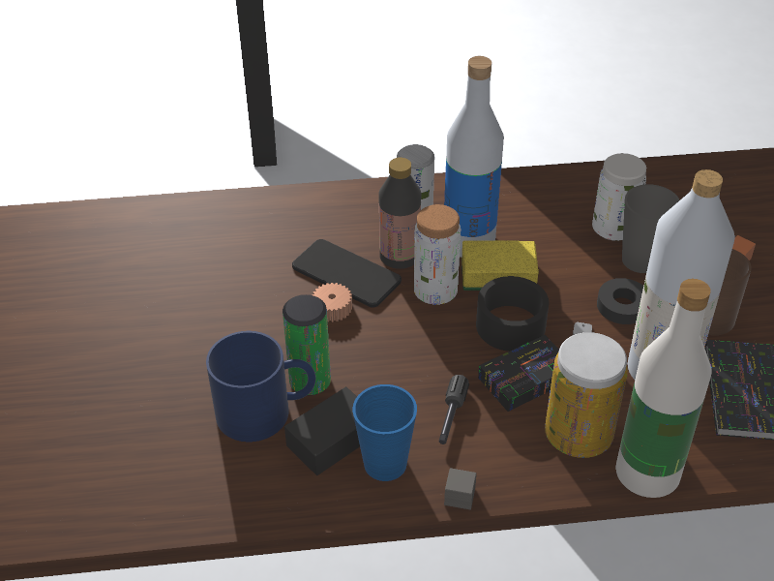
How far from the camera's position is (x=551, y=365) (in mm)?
1422

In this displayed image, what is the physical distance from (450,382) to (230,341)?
27.9 cm

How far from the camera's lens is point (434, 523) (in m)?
1.285

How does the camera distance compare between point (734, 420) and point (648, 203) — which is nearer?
point (734, 420)

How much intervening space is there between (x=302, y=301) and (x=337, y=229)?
0.316 m

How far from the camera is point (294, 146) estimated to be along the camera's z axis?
2.866 metres

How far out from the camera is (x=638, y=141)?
9.429 ft

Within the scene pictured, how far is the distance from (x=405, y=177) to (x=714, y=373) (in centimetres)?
47.1

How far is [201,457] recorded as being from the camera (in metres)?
1.353

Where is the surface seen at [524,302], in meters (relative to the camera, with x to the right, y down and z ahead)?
(0.187, 0.016, 1.522)

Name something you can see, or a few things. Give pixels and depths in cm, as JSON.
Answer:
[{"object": "mug", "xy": [256, 401], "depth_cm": 132.0}, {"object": "box", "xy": [324, 432], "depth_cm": 133.0}]

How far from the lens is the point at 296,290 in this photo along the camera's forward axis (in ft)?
5.116

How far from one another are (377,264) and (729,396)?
50.6 cm

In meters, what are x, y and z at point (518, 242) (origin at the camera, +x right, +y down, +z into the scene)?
(0.183, -0.067, 1.573)

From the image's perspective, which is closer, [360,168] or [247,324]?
[247,324]

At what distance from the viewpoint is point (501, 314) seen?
1524mm

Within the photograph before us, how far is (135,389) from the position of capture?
1430mm

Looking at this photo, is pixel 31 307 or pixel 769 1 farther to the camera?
pixel 769 1
